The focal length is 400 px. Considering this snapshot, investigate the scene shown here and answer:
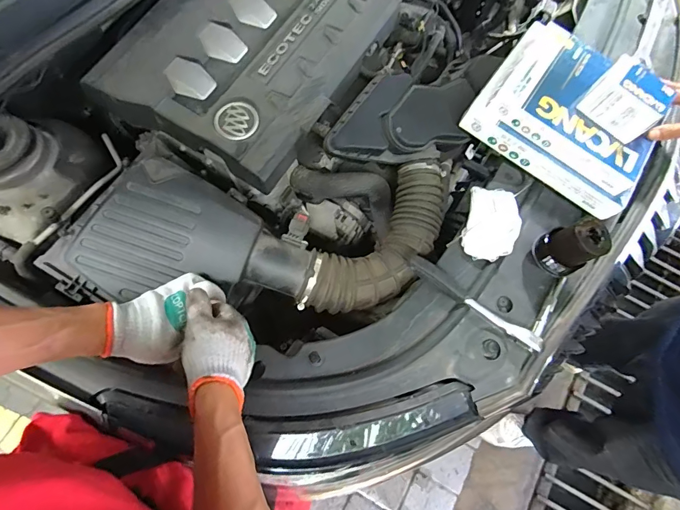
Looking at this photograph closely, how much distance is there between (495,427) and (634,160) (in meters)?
0.971

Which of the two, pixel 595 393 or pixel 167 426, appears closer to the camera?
pixel 167 426

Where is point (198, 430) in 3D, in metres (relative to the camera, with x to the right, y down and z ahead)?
(-0.139, 0.173, 0.391)

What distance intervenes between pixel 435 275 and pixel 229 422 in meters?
0.360

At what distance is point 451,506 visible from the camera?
1.247m

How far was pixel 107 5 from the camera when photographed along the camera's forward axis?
599 millimetres

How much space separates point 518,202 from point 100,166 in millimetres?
710

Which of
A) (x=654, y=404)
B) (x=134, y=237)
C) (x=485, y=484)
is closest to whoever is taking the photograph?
(x=134, y=237)

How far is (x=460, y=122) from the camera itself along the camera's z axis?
0.675 meters

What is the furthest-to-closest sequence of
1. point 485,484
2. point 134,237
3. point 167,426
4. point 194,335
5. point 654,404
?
point 485,484
point 654,404
point 134,237
point 167,426
point 194,335

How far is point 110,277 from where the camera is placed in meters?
0.592

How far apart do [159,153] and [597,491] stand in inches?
65.39

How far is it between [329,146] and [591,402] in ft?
4.321

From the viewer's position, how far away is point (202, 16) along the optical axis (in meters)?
0.706

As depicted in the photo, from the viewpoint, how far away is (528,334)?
60.8cm

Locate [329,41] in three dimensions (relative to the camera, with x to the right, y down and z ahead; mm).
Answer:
(-19, -380, 711)

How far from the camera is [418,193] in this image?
2.263ft

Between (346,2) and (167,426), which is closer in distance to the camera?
(167,426)

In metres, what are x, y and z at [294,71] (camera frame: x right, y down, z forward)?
(-0.078, -0.317, 0.689)

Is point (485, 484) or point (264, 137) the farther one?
point (485, 484)

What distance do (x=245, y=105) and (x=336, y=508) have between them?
1217mm

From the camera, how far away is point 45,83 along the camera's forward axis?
0.660 metres

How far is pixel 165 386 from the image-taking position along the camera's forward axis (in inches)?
21.16
